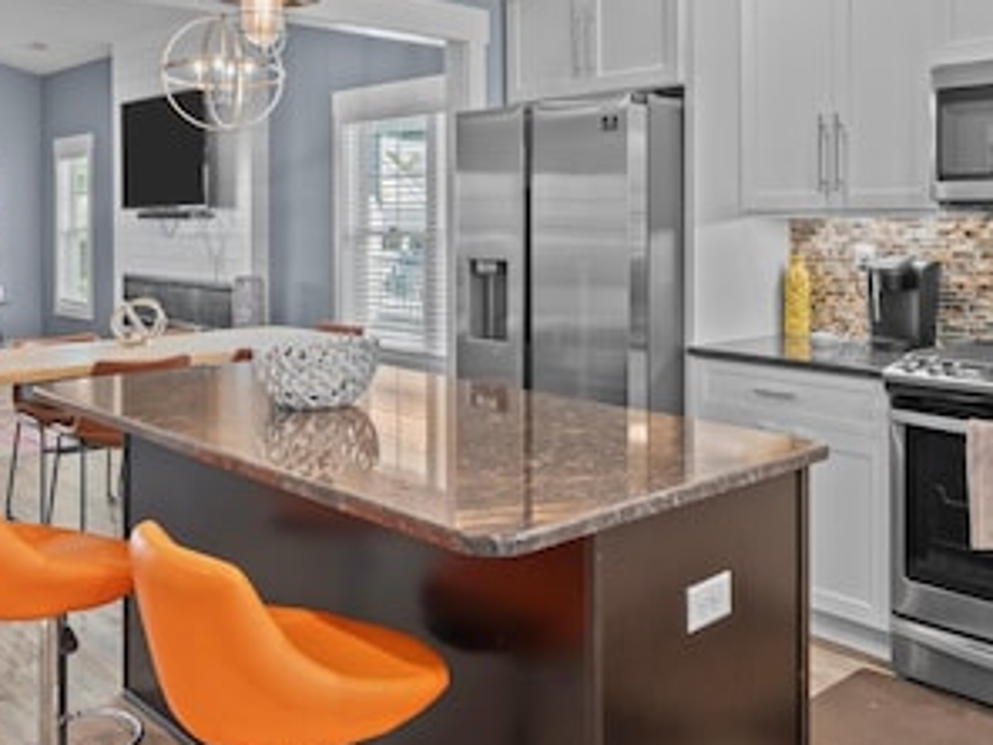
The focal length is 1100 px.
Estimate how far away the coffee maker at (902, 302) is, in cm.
384.4
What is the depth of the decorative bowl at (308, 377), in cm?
255.1
